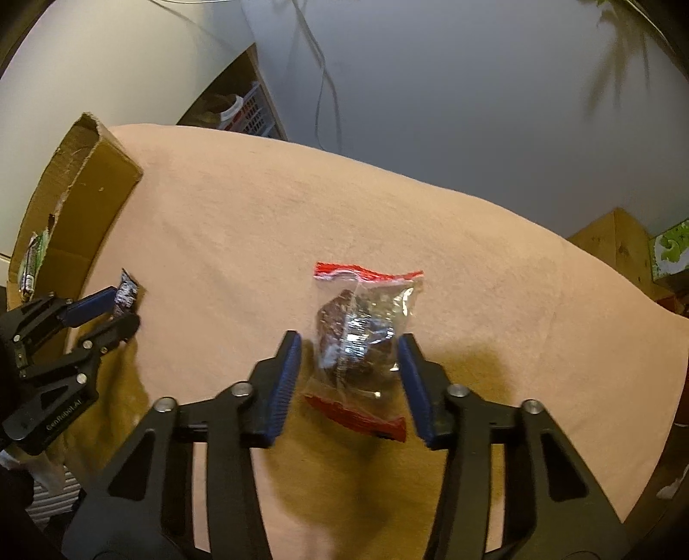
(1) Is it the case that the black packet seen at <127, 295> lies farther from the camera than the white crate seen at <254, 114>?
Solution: no
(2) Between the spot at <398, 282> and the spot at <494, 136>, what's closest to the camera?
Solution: the spot at <398, 282>
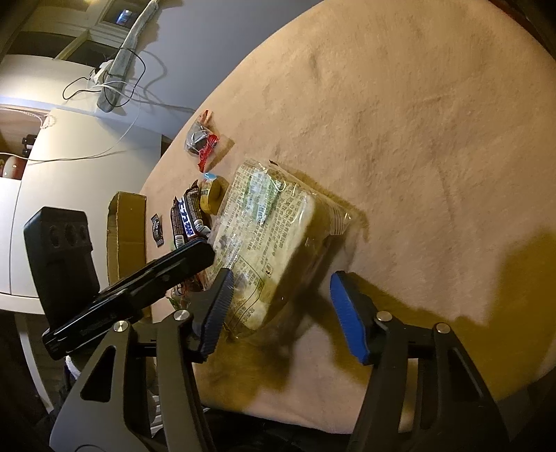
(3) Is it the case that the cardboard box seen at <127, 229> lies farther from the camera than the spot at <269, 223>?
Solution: yes
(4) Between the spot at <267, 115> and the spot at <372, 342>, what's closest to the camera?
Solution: the spot at <372, 342>
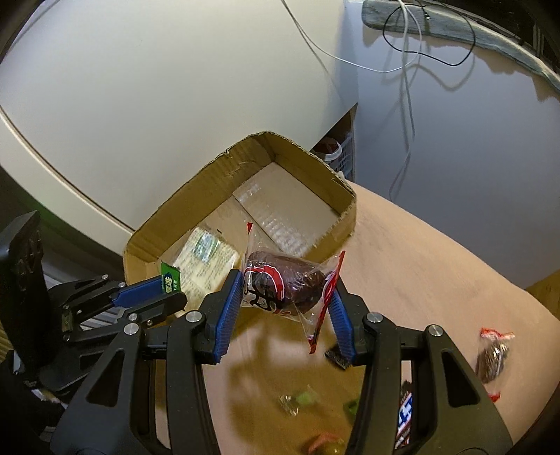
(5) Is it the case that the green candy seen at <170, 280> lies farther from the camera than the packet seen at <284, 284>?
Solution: yes
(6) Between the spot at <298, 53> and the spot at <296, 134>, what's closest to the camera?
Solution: the spot at <298, 53>
